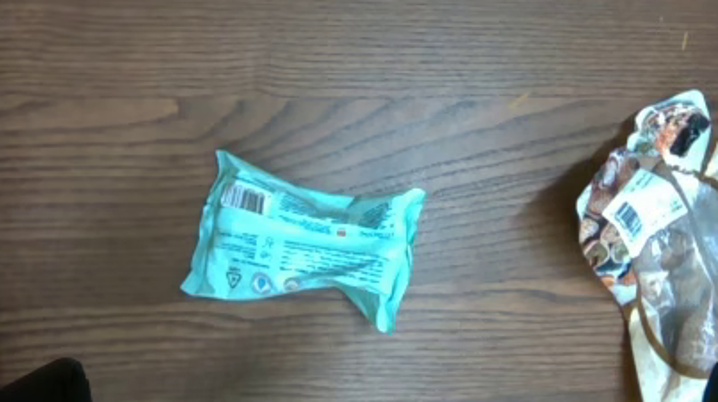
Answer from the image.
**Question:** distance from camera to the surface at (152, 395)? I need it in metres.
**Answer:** about 0.346 m

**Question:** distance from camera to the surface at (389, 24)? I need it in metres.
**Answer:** about 0.373 m

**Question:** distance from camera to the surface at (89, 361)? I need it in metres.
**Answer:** about 0.343 m

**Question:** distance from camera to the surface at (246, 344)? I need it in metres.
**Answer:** about 0.353 m

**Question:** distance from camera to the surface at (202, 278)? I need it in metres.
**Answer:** about 0.343 m

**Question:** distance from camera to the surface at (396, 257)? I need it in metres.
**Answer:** about 0.327 m

